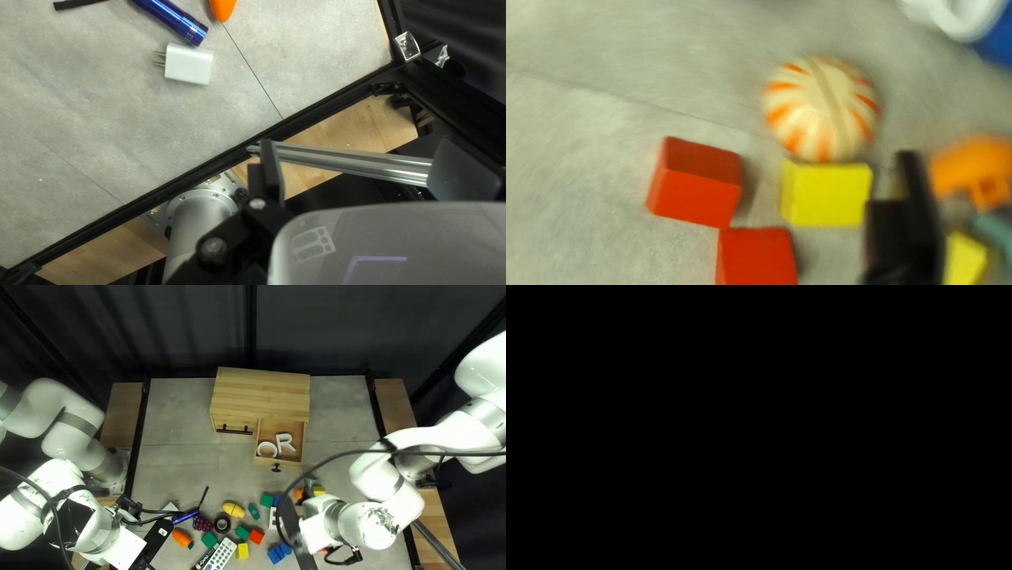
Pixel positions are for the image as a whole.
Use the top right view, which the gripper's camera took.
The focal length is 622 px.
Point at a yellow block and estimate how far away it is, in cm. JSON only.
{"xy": [826, 193], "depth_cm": 32.1}
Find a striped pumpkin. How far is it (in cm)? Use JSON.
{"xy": [821, 109], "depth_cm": 29.3}
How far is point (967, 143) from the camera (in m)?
0.358
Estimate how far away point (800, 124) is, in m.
0.296
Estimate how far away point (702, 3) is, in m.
0.307
